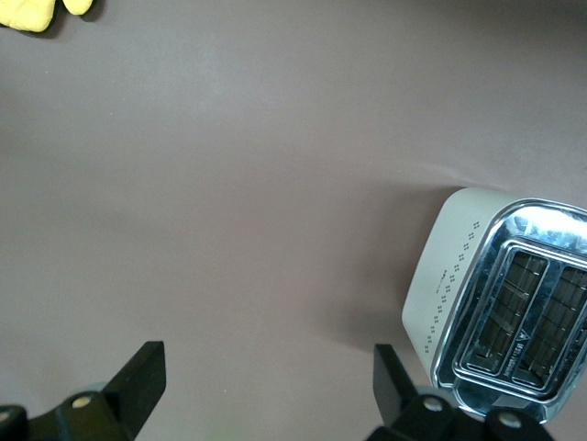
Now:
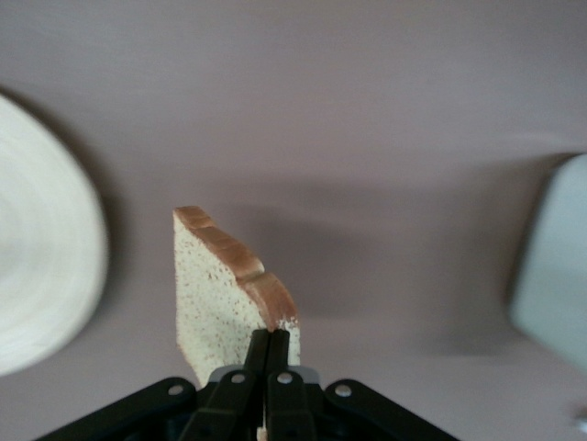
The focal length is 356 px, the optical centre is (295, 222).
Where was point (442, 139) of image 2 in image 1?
[350, 154]
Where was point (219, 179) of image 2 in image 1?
[182, 152]
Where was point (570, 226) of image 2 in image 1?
[439, 239]
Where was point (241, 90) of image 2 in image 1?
[206, 95]
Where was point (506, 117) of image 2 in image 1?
[407, 146]
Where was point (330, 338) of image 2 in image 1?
[244, 294]
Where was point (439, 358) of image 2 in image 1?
[336, 343]
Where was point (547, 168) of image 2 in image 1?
[444, 196]
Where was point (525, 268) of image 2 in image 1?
[413, 276]
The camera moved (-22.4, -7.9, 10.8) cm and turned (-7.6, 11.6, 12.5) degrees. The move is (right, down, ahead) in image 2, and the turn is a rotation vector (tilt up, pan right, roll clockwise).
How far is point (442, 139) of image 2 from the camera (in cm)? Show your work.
In image 1: (350, 154)
Lens distortion: small
Without the rotation = (350, 154) rotated by (7.6, -11.6, -12.5) degrees = (257, 102)
Disparity in x = 257 - 442 = -185 px
Pixels from centre = 257 - 295 = -38 px
Depth = (focal length * move right - pixels from centre * move ahead) / disparity = (356 * (-22.4) - (-38) * 10.8) / (-185) = (-7974.4 - (-410.4)) / (-185) = -7564 / (-185) = 40.9 cm
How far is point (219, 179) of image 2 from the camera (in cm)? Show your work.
In image 1: (182, 152)
Lens distortion: small
Without the rotation = (182, 152) rotated by (7.6, -11.6, -12.5) degrees = (71, 131)
Disparity in x = 71 - 219 = -148 px
Pixels from centre = 71 - 295 = -224 px
Depth = (focal length * move right - pixels from centre * move ahead) / disparity = (356 * (-22.4) - (-224) * 10.8) / (-148) = (-7974.4 - (-2419.2)) / (-148) = -5555.2 / (-148) = 37.5 cm
